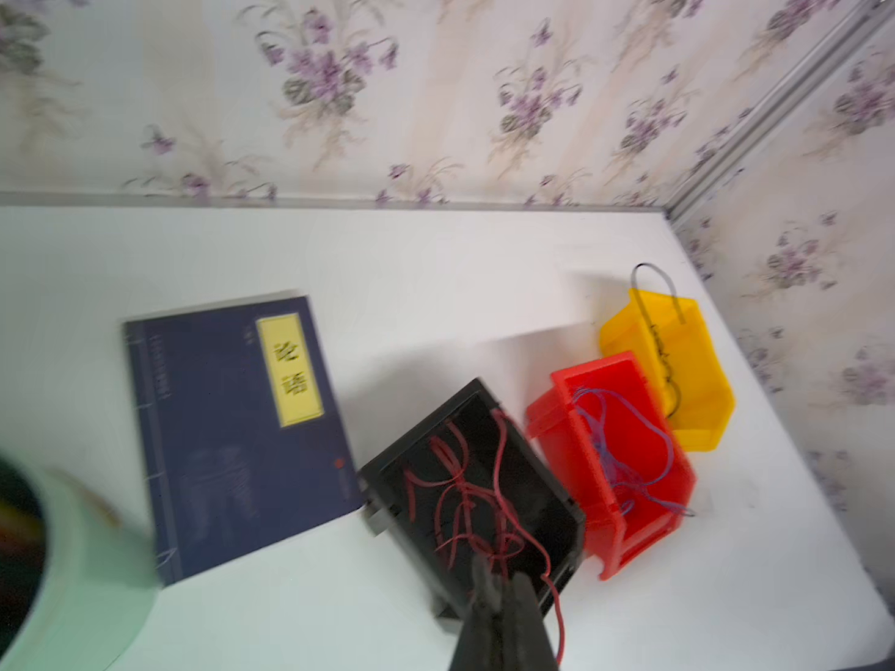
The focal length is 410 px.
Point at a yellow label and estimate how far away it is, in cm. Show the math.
Location: (280, 331)
Edges: (276, 316), (302, 421)
Span in pixels = sqrt((302 - 276)^2 + (421 - 316)^2) = 108 px
Physical span ≈ 9.1 cm
Distance from the camera = focal length * physical span / span in pixels = 410 * 9.1 / 108 = 34.5 cm
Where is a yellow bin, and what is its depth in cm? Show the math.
Location: (699, 420)
Edges: (629, 304), (728, 420)
Span in pixels = sqrt((728 - 629)^2 + (420 - 304)^2) = 153 px
Physical span ≈ 18.1 cm
Distance from the camera = focal length * physical span / span in pixels = 410 * 18.1 / 153 = 48.5 cm
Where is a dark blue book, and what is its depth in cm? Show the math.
Location: (252, 471)
Edges: (224, 307), (261, 547)
Span in pixels = sqrt((261 - 224)^2 + (547 - 307)^2) = 243 px
Physical span ≈ 18.2 cm
Distance from the camera = focal length * physical span / span in pixels = 410 * 18.2 / 243 = 30.7 cm
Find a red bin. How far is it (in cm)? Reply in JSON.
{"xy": [618, 535], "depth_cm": 35.2}
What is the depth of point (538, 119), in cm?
51.0
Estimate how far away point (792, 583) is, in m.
0.53
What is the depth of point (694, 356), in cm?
53.6
